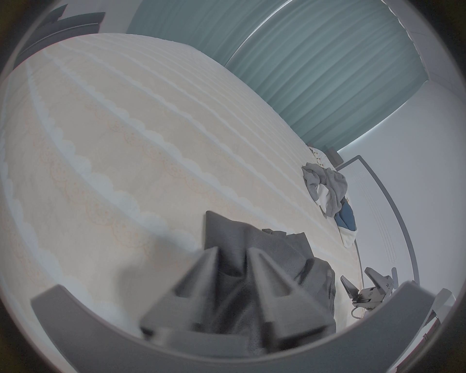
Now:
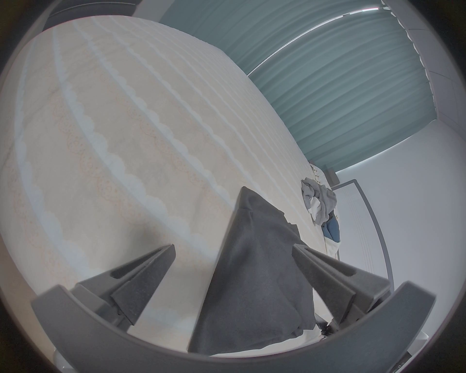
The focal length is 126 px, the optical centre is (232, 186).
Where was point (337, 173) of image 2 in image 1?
[339, 152]
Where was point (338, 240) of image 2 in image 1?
[354, 228]
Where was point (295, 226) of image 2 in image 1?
[302, 234]
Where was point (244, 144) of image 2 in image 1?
[203, 134]
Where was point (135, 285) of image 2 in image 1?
on the gripper
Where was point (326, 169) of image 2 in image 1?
[327, 149]
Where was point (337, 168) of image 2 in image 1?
[338, 146]
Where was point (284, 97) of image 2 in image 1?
[268, 81]
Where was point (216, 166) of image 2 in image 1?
[139, 179]
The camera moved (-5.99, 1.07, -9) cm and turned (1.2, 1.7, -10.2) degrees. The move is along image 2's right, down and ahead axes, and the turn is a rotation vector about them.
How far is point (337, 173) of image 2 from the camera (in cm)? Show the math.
Match in image 1: (339, 152)
Lens distortion: too large to triangulate
Estimated depth ≈ 145.7 cm
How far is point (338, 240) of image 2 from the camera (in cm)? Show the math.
Match in image 1: (354, 228)
Lens distortion: too large to triangulate
Estimated depth ≈ 53.7 cm
